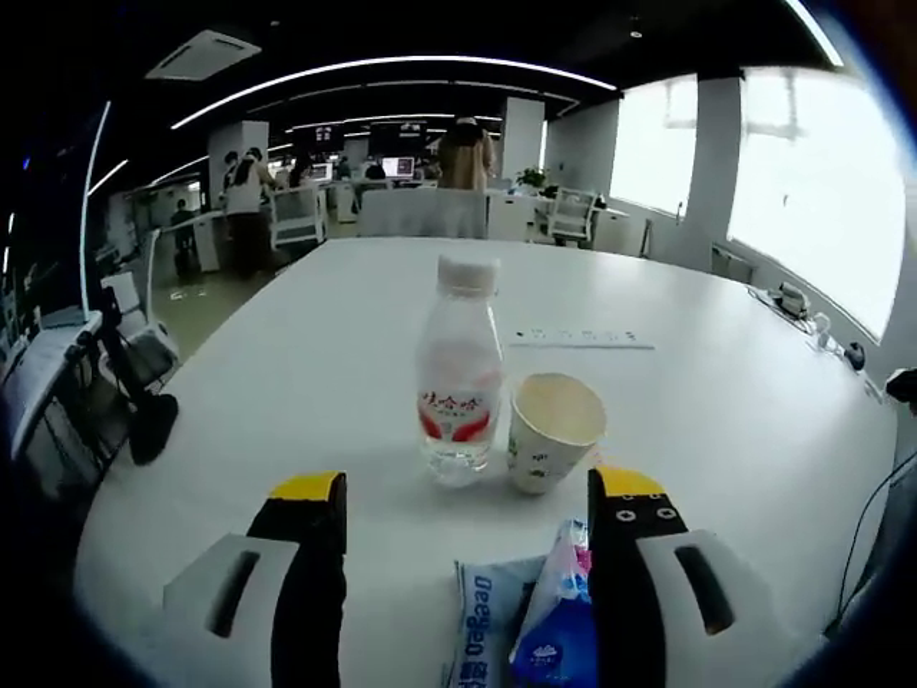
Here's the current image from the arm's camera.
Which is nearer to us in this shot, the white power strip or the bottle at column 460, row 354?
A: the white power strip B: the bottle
B: the bottle
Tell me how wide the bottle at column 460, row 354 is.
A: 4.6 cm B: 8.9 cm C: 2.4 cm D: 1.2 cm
A: 4.6 cm
